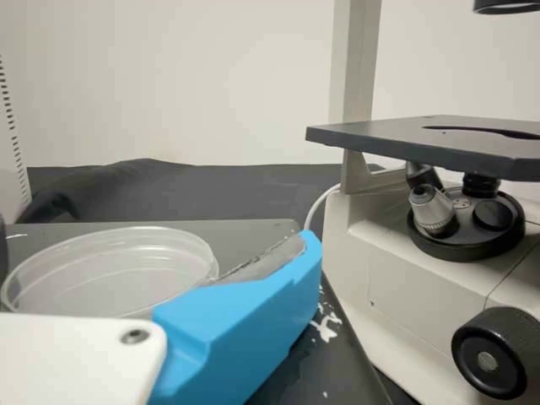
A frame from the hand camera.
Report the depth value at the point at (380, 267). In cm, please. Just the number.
30.8

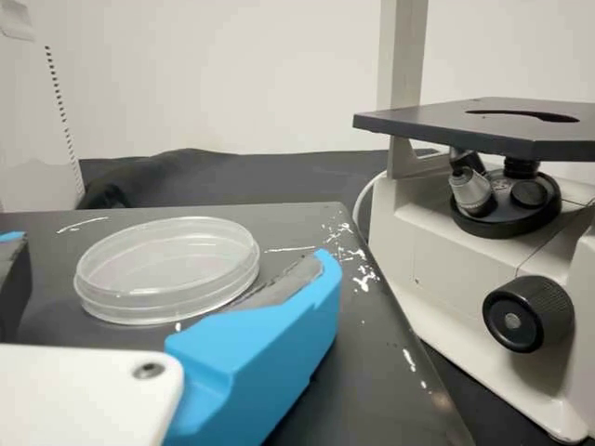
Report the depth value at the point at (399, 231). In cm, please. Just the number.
38.4

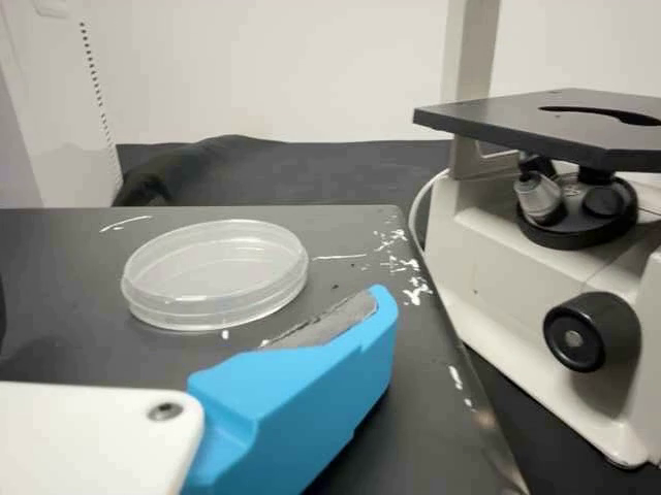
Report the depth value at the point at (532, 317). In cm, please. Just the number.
33.0

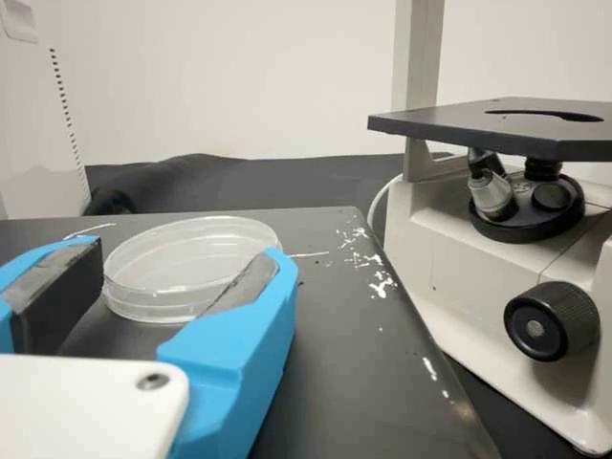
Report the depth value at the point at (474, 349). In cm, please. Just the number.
33.2

